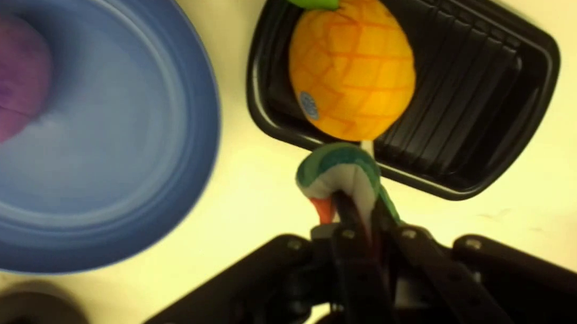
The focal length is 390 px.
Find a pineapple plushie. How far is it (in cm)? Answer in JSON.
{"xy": [352, 66], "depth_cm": 23.7}
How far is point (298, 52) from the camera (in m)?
0.262
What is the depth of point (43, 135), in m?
0.298
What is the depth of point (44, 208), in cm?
31.9
